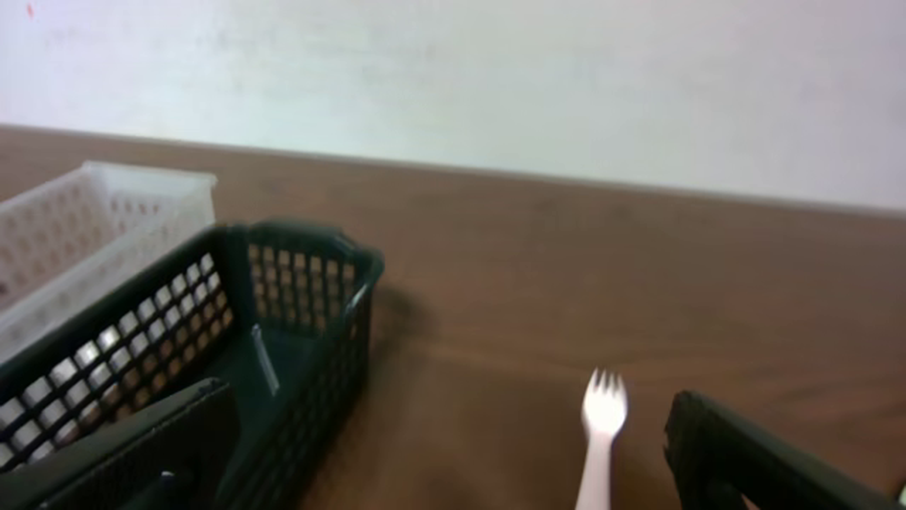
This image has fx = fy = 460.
[request] Toward which side of the frame must the white basket at (95, 224) be moved to get to the fork at (605, 391)? Say left or right.
[reply] right
[request] In the wrist camera image, which vertical direction is the fork at (605, 391) from the black basket at (244, 312)? Reply with down or up.
[reply] down
[request] As seen in the picture, which way should the gripper move horizontally to make room between itself and the black basket at (244, 312)?
[reply] right
[request] quick one: in the image, would the fork at (605, 391) go down or up to get to the white basket at (95, 224)?
[reply] up
[request] Does moving the gripper forward 6 in result in the fingertips stopping short of the black basket at (244, 312)?
[reply] yes
